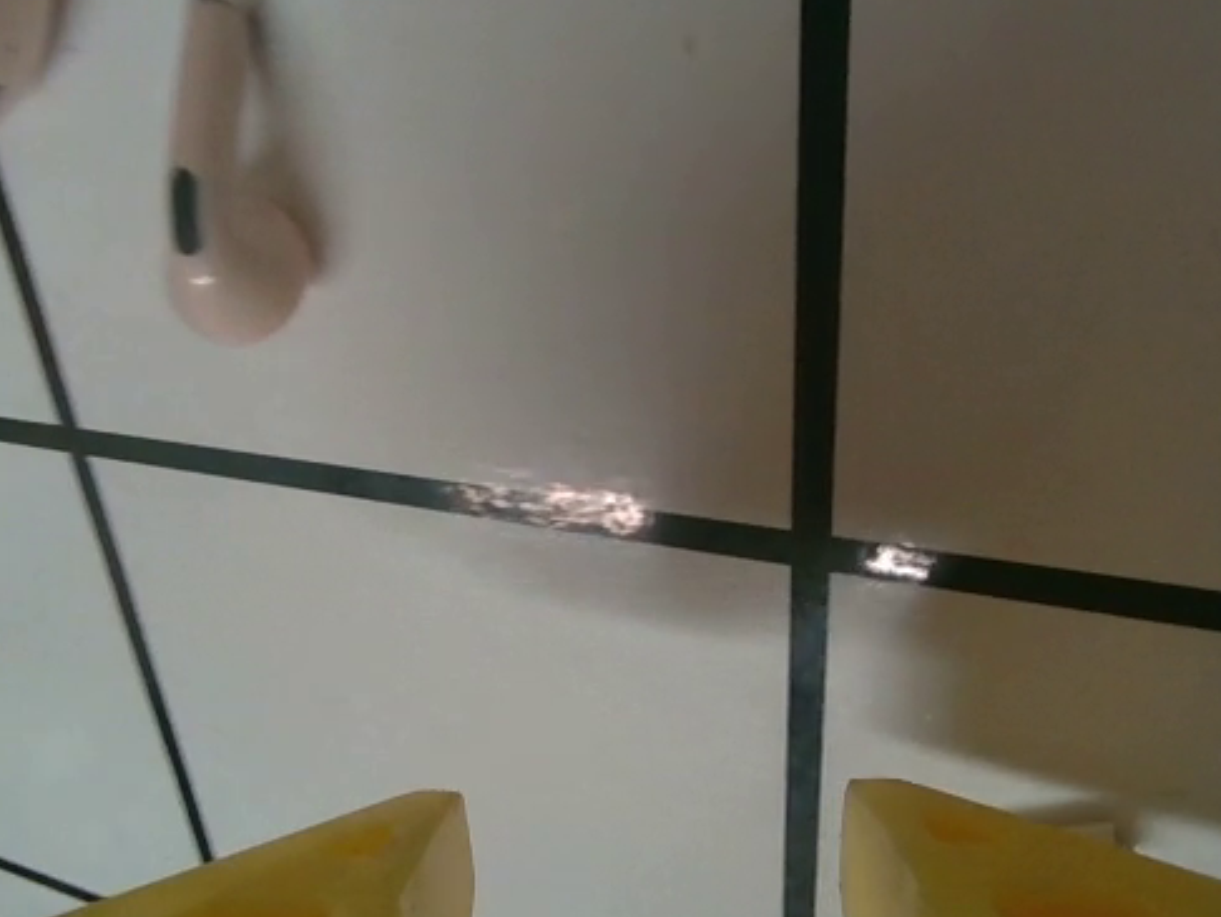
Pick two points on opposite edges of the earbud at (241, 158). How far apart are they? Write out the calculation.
Physical size ≈ 3.2 cm
Opposite edges: (241, 8), (241, 342)
Size in pixels = 342 − 8 = 334 px
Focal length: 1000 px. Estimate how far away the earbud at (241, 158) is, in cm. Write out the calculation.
Depth = focal length × physical size ÷ size in pixels = 1000 × 3.2 ÷ 334 = 9.6 cm
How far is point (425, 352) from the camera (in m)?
0.10
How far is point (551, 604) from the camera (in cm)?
11.2
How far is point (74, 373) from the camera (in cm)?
12.6
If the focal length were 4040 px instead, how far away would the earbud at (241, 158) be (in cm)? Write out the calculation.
Depth = focal length × physical size ÷ size in pixels = 4040 × 3.2 ÷ 334 = 38.7 cm
